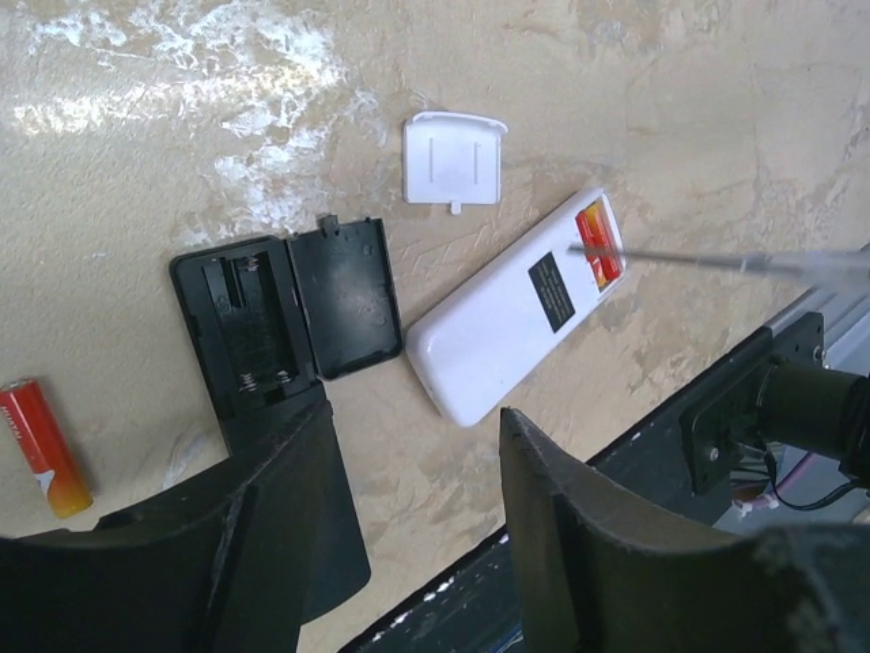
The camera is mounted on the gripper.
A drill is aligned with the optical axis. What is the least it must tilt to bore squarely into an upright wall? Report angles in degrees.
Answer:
54
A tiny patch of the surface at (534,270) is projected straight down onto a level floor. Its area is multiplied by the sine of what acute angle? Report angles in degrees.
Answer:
88
